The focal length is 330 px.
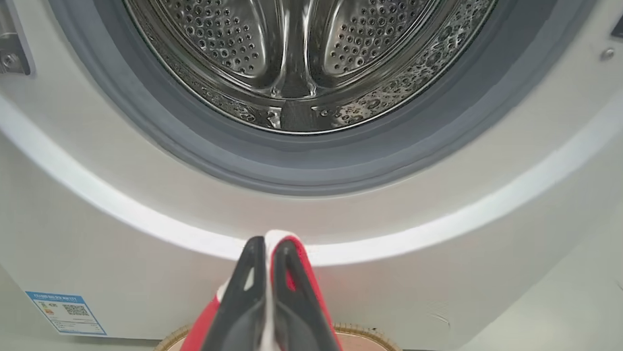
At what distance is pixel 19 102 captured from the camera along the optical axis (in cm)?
20.8

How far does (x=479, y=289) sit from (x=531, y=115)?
0.199m

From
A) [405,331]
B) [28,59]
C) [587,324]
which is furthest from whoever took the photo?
[587,324]

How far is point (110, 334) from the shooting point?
1.213 feet

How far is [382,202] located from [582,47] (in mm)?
163

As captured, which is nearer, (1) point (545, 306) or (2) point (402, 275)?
(2) point (402, 275)

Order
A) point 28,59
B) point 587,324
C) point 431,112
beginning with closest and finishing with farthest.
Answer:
point 28,59 < point 431,112 < point 587,324

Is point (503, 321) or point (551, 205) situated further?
point (503, 321)

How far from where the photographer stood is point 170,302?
1.089ft

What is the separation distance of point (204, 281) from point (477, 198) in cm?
26.1

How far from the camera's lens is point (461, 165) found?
0.906 ft

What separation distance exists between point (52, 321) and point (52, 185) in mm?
237

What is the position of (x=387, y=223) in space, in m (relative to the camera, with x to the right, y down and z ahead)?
(0.068, 0.044, 0.305)

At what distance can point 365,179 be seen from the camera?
0.887ft

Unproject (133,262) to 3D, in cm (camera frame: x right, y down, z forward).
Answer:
(-16.8, 8.2, 28.9)

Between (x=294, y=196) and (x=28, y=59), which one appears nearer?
(x=28, y=59)

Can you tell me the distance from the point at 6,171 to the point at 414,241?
337 mm

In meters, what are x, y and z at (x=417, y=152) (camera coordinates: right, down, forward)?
(0.079, -0.016, 0.261)

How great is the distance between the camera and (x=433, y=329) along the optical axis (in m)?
0.420

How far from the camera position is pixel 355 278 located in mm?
326

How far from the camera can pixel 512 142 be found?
0.266 meters

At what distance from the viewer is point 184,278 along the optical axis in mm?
307

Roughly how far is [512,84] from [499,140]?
43 mm
